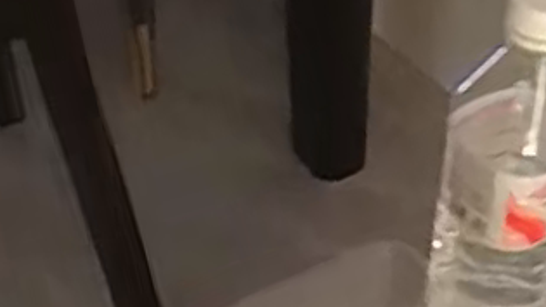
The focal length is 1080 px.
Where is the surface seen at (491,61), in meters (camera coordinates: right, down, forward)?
(0.098, -0.041, 0.482)

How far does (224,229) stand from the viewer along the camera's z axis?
118.0 centimetres

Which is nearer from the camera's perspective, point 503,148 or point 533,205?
point 533,205

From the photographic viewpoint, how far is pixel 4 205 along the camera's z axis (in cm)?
135.7

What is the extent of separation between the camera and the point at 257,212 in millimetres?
1179

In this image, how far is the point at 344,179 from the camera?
1158 mm

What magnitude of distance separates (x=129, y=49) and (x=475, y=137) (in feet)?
2.526

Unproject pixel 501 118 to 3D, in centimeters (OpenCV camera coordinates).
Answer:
(11.3, -1.7, 53.0)

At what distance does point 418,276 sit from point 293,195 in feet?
2.052

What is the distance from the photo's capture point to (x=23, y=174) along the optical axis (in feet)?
4.306

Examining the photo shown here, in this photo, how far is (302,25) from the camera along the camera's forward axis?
116.3 cm

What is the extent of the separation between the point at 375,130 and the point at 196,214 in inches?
8.52

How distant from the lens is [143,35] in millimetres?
1238

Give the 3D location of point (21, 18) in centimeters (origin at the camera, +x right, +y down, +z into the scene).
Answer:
(-14.9, -8.0, 65.7)

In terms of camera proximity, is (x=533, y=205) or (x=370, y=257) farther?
(x=370, y=257)

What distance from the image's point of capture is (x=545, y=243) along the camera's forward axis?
0.514m

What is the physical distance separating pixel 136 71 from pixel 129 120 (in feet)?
0.209

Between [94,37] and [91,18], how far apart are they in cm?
2.2

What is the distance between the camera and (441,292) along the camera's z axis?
1.947ft
